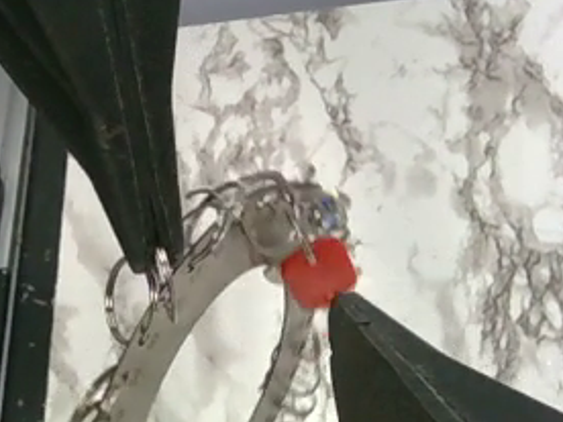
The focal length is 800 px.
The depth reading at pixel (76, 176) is 63.1 cm.
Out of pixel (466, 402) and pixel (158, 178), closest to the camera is pixel (466, 402).
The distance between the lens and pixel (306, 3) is 76.4 cm.
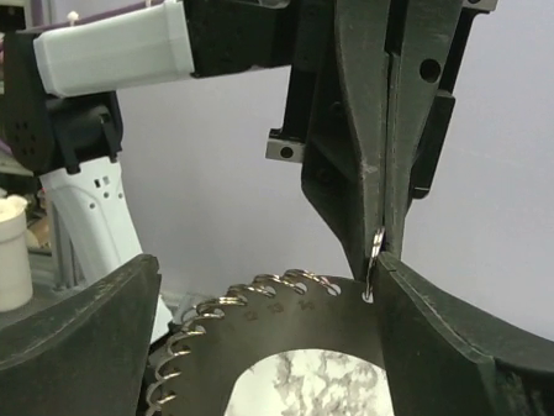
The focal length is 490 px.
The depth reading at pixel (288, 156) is 23.0 cm.
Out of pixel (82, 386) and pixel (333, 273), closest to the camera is pixel (82, 386).
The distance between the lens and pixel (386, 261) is 13.5 cm.
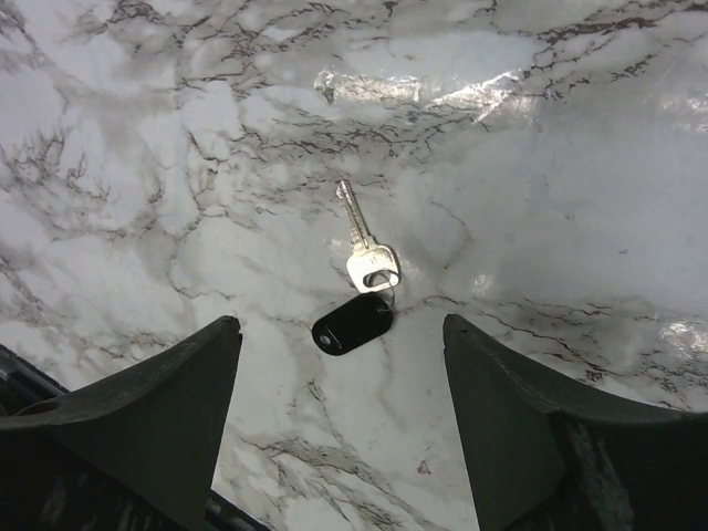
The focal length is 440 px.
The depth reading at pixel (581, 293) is 16.1 cm.
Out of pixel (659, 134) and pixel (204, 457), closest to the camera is pixel (204, 457).
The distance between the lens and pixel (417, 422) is 21.0 cm.
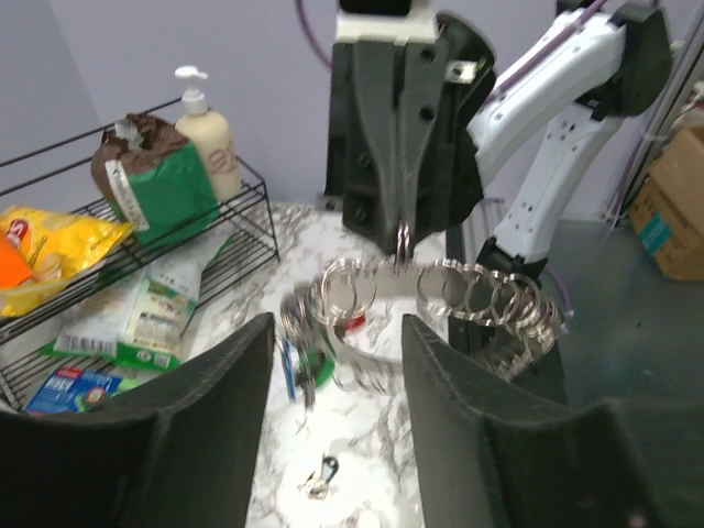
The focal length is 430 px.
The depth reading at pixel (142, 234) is 57.4 cm.
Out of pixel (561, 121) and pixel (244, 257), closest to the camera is pixel (561, 121).
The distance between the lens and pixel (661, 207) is 73.6 cm.
